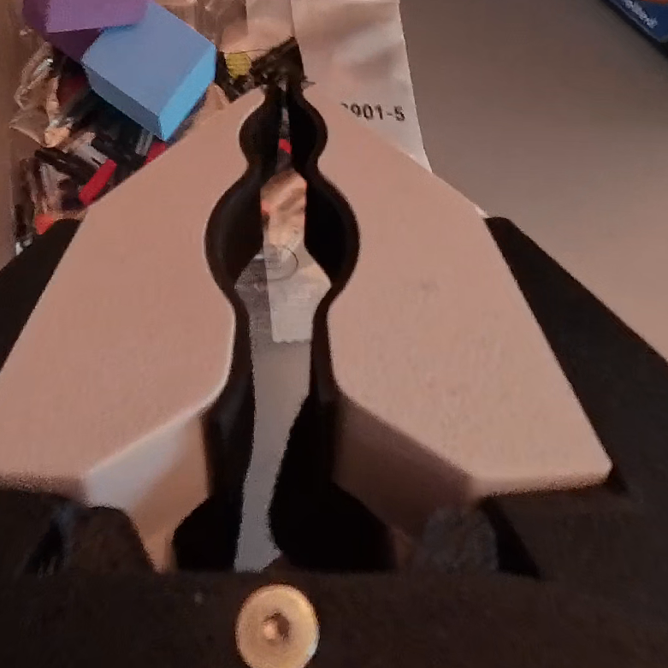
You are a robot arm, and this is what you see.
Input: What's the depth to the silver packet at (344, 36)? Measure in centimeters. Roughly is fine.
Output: 20 centimeters
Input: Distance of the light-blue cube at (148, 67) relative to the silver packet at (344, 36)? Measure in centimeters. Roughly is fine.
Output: 7 centimeters
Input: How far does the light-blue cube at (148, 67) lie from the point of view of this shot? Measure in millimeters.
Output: 161 millimeters
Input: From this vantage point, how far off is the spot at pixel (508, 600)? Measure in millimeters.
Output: 59 millimeters
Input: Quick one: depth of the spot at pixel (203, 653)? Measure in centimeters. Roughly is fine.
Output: 6 centimeters
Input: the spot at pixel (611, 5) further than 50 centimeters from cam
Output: Nope
